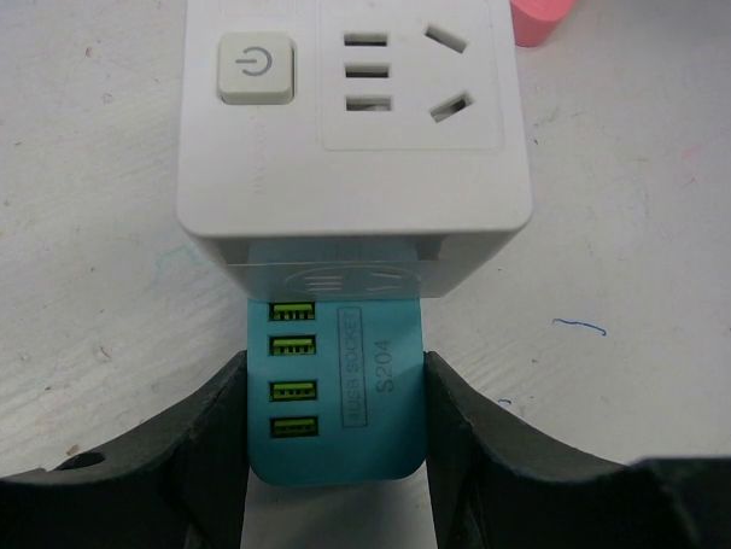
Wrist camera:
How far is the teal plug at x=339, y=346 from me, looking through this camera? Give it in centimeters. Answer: Approximately 12.7 centimeters
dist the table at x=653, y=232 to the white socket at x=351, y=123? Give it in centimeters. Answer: Approximately 17.6 centimeters
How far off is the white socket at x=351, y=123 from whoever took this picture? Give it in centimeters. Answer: Approximately 7.8 centimeters
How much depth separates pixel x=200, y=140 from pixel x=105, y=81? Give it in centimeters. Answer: Approximately 8.8 centimeters
